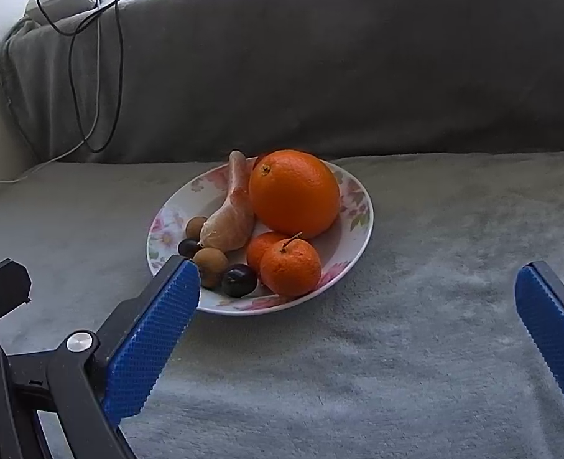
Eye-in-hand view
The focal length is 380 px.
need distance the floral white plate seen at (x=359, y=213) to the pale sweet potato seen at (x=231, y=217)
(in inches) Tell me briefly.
roughly 3.9 inches

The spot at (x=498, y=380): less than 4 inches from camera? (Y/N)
N

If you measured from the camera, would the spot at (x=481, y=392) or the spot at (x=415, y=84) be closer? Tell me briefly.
Closer: the spot at (x=481, y=392)

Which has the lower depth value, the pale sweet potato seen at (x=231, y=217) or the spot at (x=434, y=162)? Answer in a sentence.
The pale sweet potato seen at (x=231, y=217) is nearer.

